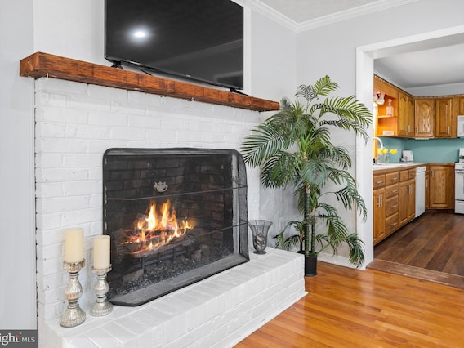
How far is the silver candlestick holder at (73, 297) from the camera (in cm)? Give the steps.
Opposite edges: (72, 263), (72, 327)
Actual size ≈ 30.5 cm
Apparent size = 327 - 263 = 64 px
Focal length ≈ 350 px
Depth = focal length · actual size / apparent size = 350 · 30.5 / 64 = 166.8 cm
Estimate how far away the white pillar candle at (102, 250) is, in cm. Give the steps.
Opposite edges: (101, 235), (101, 269)
Actual size ≈ 17.3 cm
Apparent size = 269 - 235 = 34 px
Depth = focal length · actual size / apparent size = 350 · 17.3 / 34 = 178.1 cm
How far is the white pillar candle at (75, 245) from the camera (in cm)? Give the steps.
Opposite edges: (74, 228), (74, 263)
Actual size ≈ 16.5 cm
Apparent size = 263 - 228 = 35 px
Depth = focal length · actual size / apparent size = 350 · 16.5 / 35 = 165.0 cm
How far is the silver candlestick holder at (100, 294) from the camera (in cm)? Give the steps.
Opposite edges: (101, 269), (101, 316)
Actual size ≈ 23.3 cm
Apparent size = 316 - 269 = 47 px
Depth = focal length · actual size / apparent size = 350 · 23.3 / 47 = 173.5 cm
